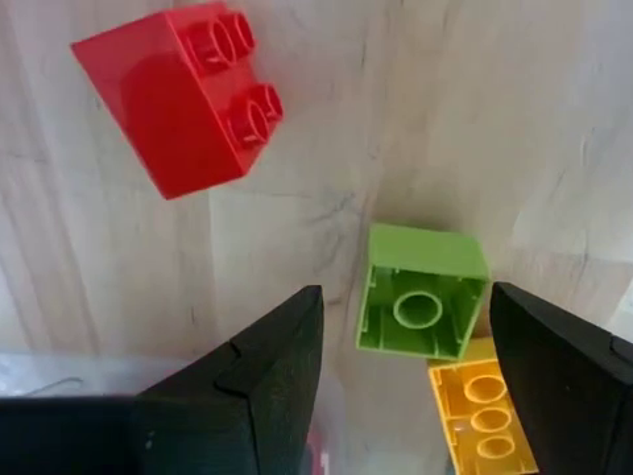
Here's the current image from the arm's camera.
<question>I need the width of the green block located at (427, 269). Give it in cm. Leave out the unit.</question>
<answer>3.3</answer>
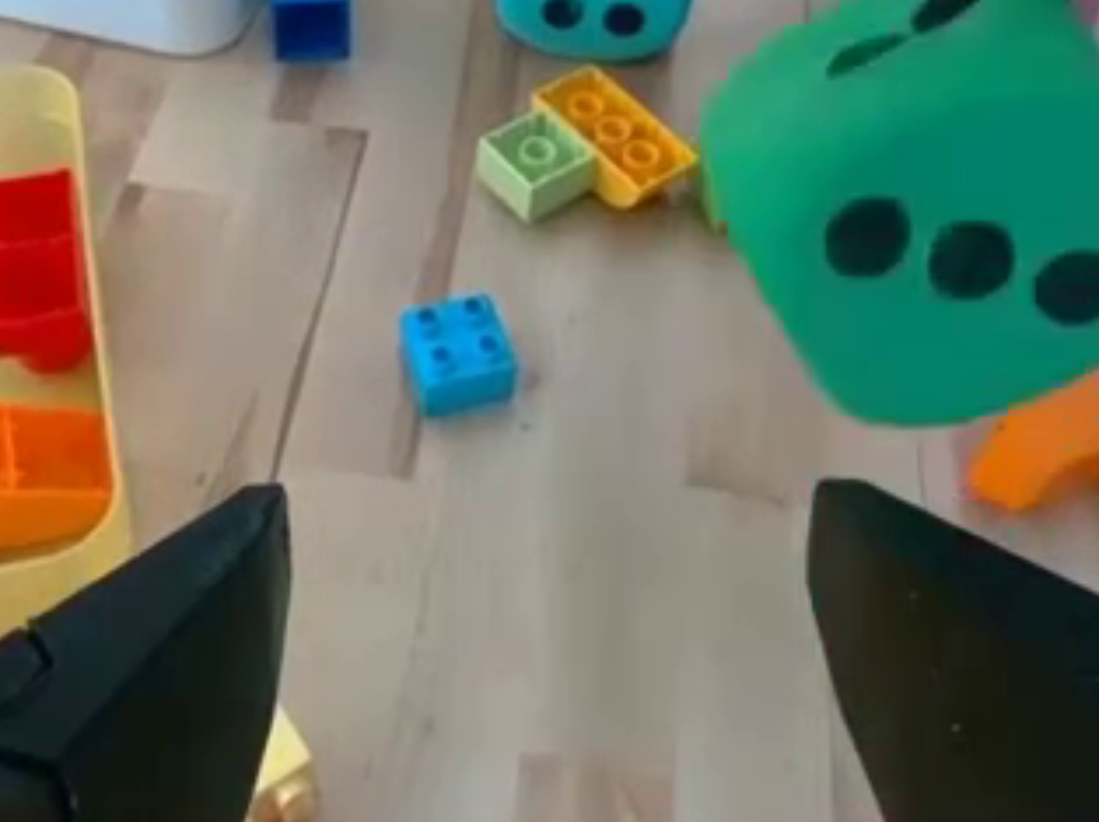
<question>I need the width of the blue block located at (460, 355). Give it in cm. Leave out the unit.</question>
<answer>3.4</answer>
